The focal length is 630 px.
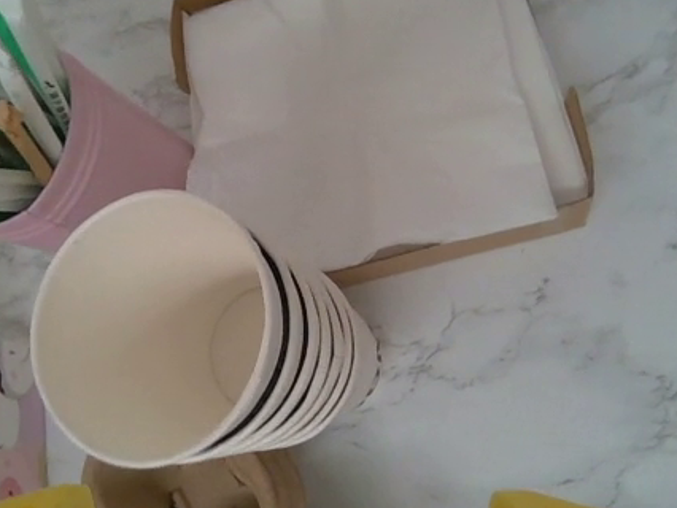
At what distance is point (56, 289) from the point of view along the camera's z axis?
0.682 feet

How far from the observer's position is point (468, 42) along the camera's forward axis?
0.364m

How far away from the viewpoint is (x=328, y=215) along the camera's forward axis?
0.345 m

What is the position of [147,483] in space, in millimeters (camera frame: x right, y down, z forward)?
(-110, 133, 349)

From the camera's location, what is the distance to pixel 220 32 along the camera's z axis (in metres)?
0.404

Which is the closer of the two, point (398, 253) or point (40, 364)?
point (40, 364)

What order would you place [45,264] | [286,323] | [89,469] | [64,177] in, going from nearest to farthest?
[286,323] < [64,177] < [89,469] < [45,264]

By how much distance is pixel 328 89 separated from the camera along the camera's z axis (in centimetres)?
37.6

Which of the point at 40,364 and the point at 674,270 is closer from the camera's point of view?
the point at 40,364

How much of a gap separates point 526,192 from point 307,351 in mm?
164

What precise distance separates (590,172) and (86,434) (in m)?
0.259

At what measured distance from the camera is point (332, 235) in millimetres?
340

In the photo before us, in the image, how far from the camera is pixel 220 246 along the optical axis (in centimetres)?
23.6

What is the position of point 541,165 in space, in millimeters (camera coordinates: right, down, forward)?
(102, -44, 328)

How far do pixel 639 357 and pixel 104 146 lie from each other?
30.0cm

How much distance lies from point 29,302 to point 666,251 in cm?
43.0

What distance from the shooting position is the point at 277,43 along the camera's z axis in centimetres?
39.3

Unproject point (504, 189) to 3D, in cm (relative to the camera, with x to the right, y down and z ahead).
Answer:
(8.4, -3.2, 32.7)

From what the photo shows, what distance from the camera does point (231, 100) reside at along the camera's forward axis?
39.3 centimetres

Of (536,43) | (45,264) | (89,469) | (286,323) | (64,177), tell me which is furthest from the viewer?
(45,264)

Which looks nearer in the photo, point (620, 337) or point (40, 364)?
point (40, 364)

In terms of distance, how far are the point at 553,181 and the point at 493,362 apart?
10.7 cm

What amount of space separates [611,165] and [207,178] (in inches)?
9.12
